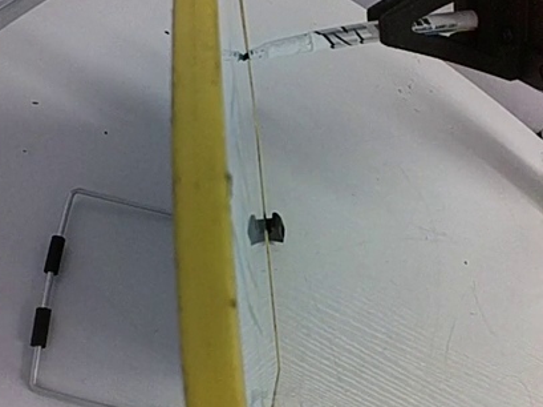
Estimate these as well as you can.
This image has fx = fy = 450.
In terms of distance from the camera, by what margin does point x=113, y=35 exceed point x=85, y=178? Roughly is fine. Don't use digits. Ninety millimetres
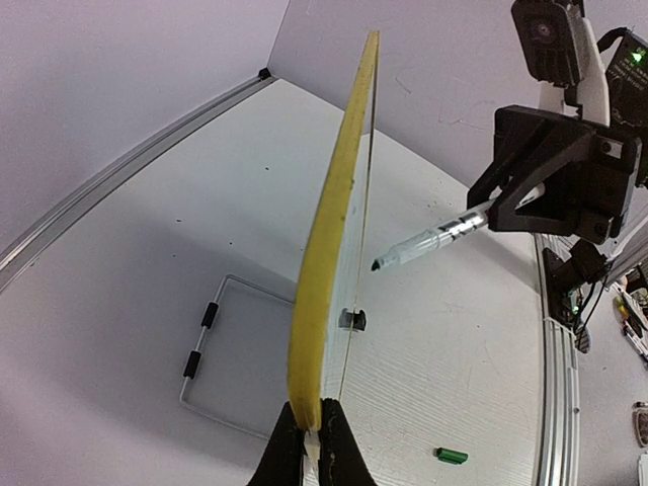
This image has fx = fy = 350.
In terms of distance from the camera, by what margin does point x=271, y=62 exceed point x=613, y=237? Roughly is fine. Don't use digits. Six hundred millimetres
